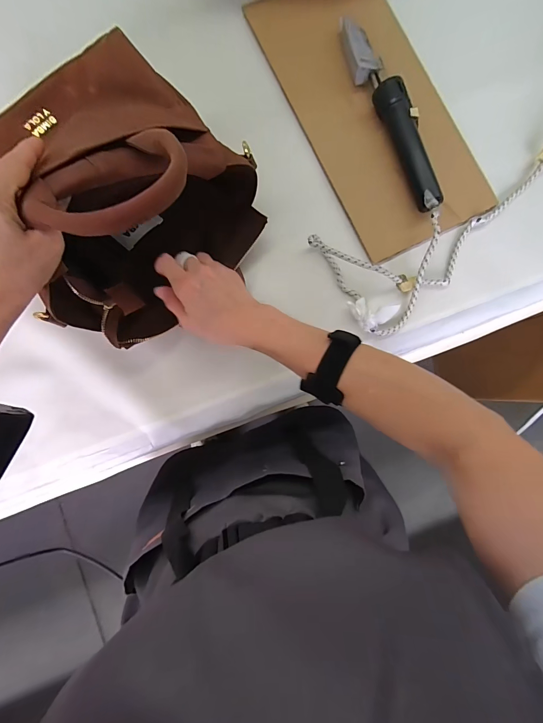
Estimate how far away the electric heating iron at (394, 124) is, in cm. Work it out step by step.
Edge pixels: (345, 18), (440, 204)
Physical span parallel to the image plane ≈ 26.7 cm
Span in the image = √((440 - 345)² + (204 - 18)²) = 209 px
Focal length ≈ 340 px
Distance from the camera = focal length × physical span / span in the image = 340 × 26.7 / 209 = 43.4 cm
